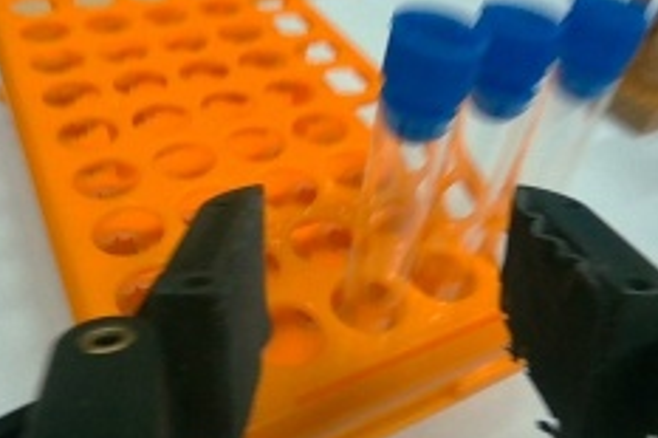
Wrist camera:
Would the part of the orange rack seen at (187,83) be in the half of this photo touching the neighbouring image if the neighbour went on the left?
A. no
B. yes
B.
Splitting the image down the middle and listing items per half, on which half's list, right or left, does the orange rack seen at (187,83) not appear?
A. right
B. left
A.
